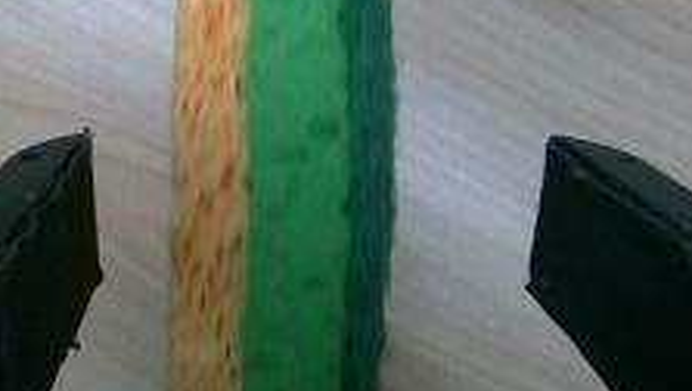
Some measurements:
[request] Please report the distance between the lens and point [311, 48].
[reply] 8.1cm.
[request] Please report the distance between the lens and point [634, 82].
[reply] 19.1cm.
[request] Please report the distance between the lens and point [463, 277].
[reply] 18.4cm.
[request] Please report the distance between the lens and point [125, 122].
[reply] 17.5cm.
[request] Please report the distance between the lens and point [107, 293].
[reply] 17.3cm.
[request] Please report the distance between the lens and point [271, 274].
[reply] 7.9cm.
